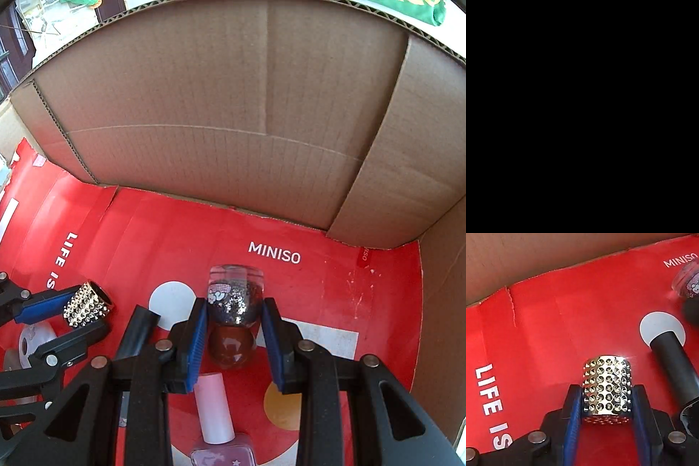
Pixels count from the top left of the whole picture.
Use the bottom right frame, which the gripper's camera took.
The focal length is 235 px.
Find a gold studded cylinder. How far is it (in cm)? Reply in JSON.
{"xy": [607, 382], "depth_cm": 11.1}
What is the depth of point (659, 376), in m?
0.134
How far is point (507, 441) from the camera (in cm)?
11.5
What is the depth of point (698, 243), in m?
0.194
